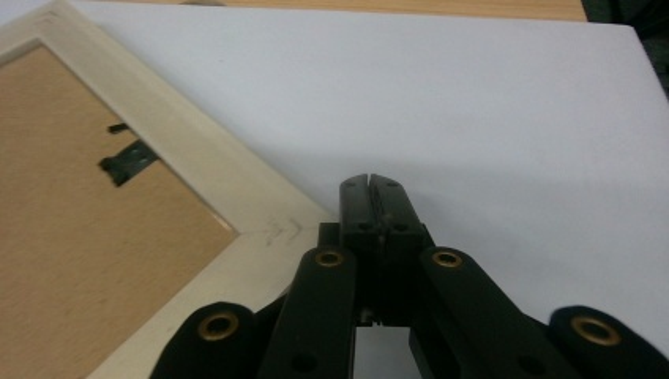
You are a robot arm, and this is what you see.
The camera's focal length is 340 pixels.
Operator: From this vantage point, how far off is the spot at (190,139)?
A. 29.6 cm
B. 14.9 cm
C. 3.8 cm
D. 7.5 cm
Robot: B
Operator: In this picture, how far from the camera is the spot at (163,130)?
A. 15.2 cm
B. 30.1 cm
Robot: A
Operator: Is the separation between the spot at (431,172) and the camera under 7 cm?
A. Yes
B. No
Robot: B
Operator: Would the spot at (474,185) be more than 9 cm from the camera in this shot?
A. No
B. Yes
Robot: B
